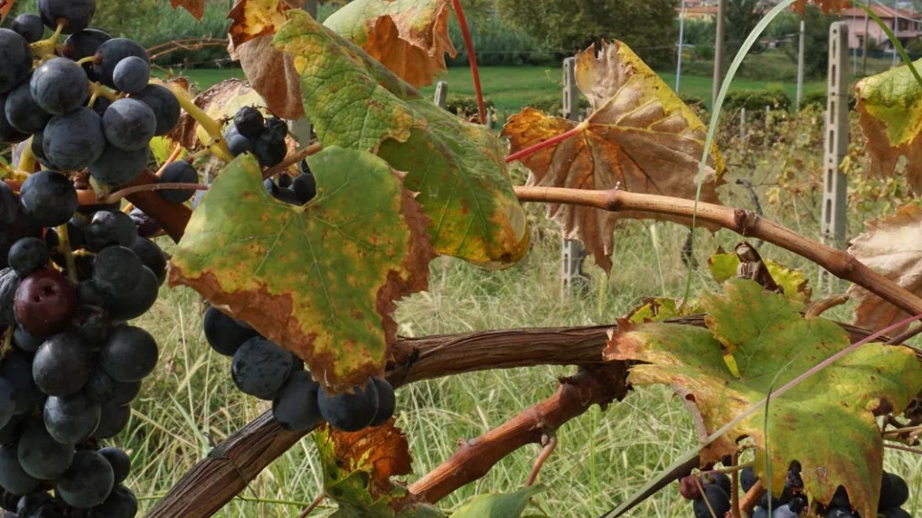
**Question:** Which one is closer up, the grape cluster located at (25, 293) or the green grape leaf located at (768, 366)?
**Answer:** the grape cluster

